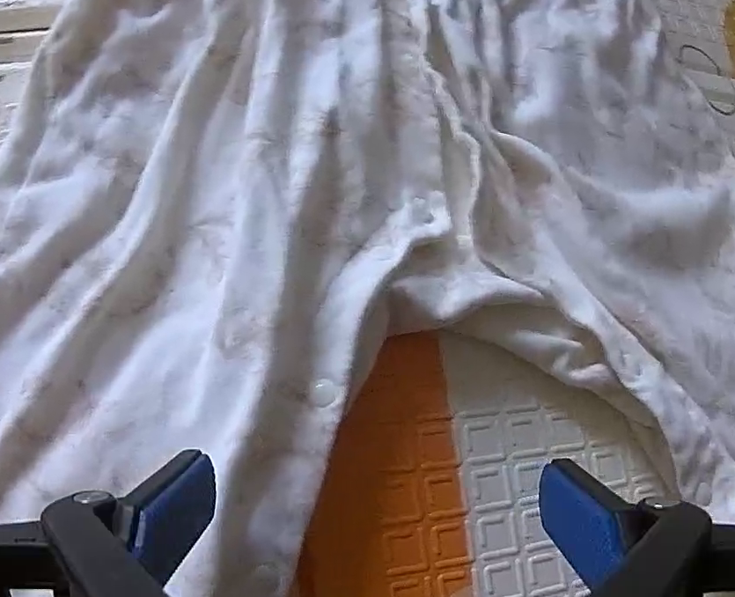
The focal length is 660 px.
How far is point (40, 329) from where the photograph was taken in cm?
19.5

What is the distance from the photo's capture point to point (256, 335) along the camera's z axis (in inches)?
7.63

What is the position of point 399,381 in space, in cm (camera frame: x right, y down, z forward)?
(1.1, 2.9, 23.1)

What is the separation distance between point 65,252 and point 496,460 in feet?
0.549

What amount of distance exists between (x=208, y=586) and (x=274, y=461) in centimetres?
4.2

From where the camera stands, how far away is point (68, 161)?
21.8 centimetres

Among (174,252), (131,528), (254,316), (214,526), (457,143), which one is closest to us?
(131,528)

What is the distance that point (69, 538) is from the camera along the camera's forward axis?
0.264 ft

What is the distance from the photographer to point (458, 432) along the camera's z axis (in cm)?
23.0

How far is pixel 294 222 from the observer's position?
212mm

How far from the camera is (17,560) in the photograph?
0.274 ft

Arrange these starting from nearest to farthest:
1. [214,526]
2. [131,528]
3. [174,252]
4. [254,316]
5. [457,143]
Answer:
[131,528] < [214,526] < [254,316] < [174,252] < [457,143]

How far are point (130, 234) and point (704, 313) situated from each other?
235 mm

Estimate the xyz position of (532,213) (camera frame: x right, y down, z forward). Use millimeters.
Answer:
(65, -33, 252)

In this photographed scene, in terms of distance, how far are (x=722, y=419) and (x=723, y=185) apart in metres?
0.132

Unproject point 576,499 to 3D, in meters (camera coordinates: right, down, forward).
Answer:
(0.039, 0.037, 0.114)

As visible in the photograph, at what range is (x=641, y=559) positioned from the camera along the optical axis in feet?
0.252

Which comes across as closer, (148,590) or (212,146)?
(148,590)

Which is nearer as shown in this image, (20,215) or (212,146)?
(20,215)

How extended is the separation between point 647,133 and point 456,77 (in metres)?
0.103

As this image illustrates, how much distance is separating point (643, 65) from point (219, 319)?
24.7cm

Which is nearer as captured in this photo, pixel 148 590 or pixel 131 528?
pixel 148 590

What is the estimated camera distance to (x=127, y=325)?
204 mm
